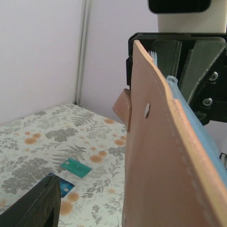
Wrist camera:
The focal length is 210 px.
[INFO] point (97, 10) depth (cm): 92.1
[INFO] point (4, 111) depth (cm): 74.7
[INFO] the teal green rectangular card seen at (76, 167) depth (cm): 61.3
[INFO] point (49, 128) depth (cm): 79.1
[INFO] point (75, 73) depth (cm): 103.7
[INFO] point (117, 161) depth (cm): 67.8
